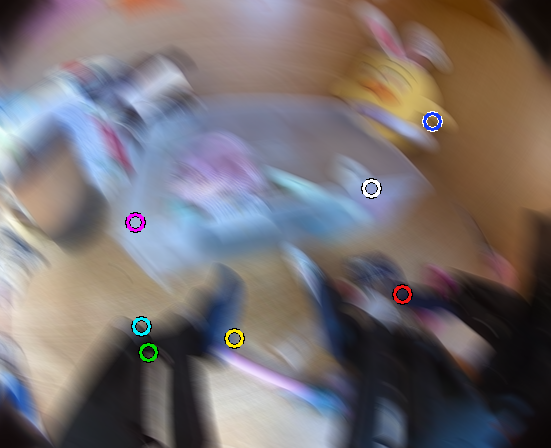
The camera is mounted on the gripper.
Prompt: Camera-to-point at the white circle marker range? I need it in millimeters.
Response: 146 millimeters

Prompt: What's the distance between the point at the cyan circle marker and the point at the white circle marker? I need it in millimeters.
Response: 212 millimeters

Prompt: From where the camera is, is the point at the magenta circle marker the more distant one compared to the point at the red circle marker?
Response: no

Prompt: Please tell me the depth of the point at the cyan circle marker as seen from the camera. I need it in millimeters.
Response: 130 millimeters

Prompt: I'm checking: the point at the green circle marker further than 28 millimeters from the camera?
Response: yes

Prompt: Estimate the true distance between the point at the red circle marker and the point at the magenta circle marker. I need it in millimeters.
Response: 199 millimeters

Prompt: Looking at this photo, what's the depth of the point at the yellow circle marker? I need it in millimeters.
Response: 140 millimeters

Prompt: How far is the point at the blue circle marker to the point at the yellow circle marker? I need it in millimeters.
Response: 476 millimeters

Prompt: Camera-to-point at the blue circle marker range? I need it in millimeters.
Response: 296 millimeters

